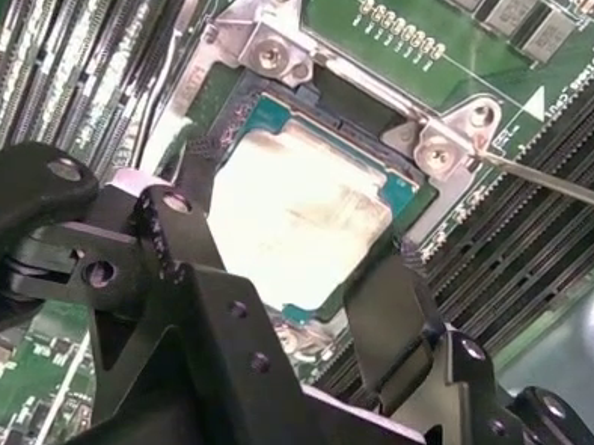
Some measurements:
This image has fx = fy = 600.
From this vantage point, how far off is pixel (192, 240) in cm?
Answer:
10.2
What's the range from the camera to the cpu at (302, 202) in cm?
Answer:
14.9
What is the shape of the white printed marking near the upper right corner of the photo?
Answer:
The white printed marking is triangular.
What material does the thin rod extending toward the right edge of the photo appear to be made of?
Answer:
Shiny, silver-coloured metal
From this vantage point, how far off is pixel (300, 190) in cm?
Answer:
14.7
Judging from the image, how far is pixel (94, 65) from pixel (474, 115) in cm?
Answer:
9.0
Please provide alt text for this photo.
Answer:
Black gripper fingers are positioned around a processor in its socket on a green circuit board.
